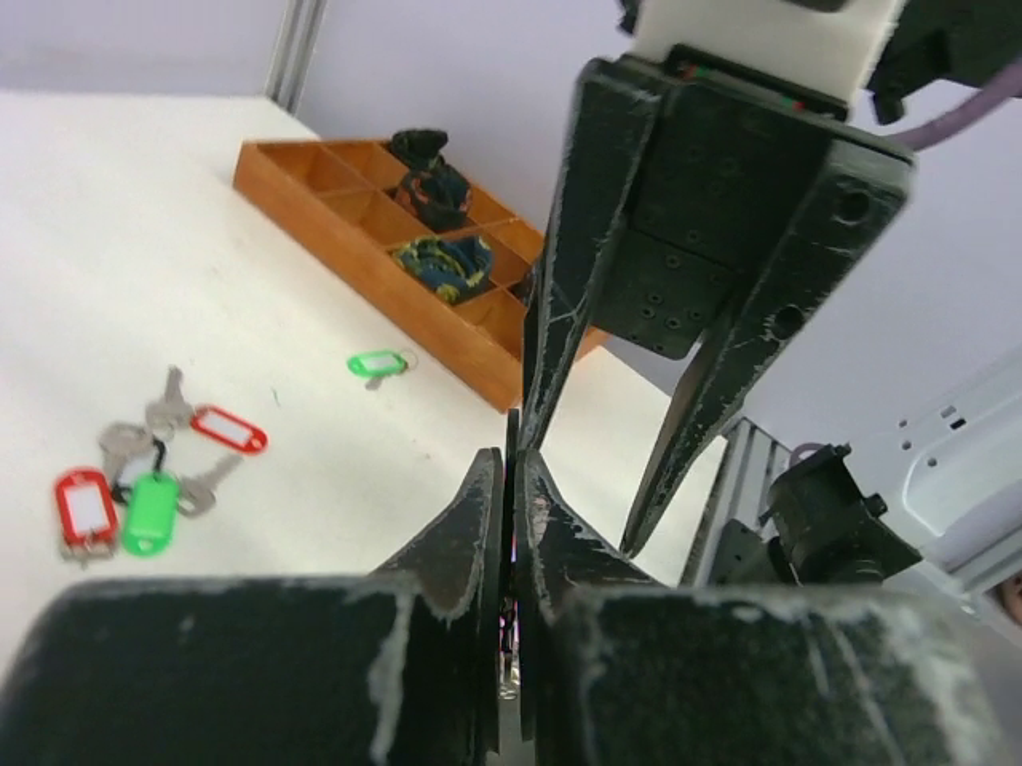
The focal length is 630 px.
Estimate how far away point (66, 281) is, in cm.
41.3
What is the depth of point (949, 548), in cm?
69.3
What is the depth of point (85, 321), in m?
0.40
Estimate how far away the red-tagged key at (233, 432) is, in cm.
38.0
